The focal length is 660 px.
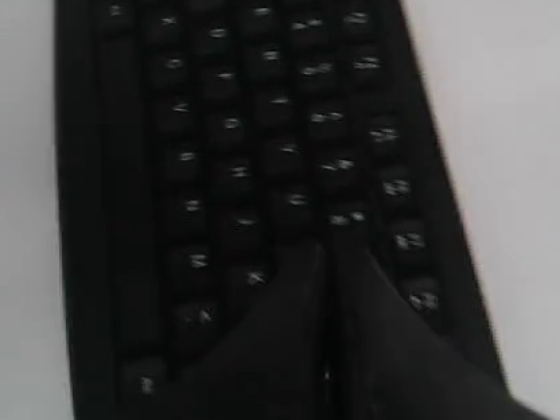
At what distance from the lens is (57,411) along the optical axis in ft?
0.819

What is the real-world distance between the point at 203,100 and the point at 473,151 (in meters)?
0.103

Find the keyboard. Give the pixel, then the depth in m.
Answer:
(226, 100), 0.249 m

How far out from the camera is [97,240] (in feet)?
0.813

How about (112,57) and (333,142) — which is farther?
(112,57)

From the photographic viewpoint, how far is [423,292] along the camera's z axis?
21.9 cm

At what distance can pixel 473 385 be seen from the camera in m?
0.072

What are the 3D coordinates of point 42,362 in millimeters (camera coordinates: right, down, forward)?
(-85, 54, 255)

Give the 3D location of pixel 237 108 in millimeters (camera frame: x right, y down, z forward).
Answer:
(-16, -38, 248)

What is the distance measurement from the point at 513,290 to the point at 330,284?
150 millimetres

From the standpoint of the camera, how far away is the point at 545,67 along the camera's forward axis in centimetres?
24.6

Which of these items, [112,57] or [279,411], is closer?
[279,411]

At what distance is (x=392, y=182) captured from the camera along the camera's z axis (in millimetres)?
230

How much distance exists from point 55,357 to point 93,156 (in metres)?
0.074

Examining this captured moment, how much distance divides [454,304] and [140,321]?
0.106 m

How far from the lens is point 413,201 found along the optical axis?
227mm

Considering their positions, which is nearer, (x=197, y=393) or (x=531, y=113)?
(x=197, y=393)

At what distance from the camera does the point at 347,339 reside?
86 mm
